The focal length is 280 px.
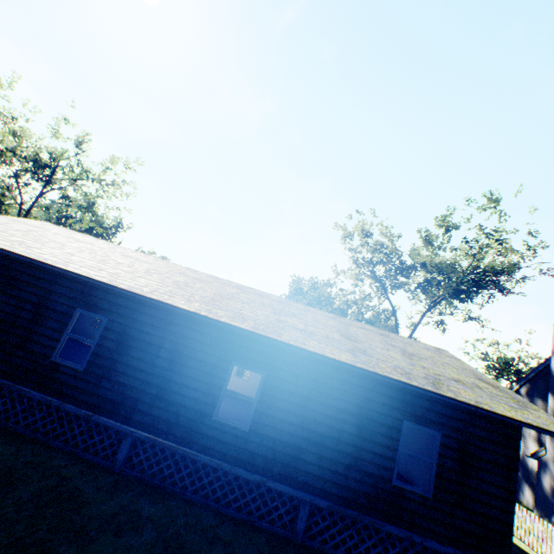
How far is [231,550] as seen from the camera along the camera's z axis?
594 cm

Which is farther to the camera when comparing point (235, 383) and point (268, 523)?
point (235, 383)

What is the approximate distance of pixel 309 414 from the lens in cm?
765

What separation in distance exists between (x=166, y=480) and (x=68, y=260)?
22.9 ft

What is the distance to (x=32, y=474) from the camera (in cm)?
618

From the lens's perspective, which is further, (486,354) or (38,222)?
(486,354)

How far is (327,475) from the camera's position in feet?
23.8

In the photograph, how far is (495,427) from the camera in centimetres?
758

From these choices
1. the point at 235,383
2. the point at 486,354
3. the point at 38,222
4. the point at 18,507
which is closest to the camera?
the point at 18,507

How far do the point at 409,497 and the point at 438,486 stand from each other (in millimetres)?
827

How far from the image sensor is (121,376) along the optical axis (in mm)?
7898

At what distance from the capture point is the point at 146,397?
305 inches

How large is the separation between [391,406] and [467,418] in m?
2.07

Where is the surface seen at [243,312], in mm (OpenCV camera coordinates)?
(-1028, 1082, 8547)

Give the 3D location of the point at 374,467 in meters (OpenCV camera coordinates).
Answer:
(2.57, 5.04, 7.31)

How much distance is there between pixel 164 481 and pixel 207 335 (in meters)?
4.05

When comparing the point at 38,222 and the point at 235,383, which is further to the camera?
the point at 235,383

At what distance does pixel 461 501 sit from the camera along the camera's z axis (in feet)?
23.4

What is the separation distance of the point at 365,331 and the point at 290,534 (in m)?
6.98

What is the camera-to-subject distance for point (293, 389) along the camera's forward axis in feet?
25.6

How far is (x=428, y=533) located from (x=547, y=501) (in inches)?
683

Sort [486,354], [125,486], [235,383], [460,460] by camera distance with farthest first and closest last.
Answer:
[486,354]
[235,383]
[460,460]
[125,486]

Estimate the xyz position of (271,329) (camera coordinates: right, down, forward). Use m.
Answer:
(-0.15, 1.43, 7.58)
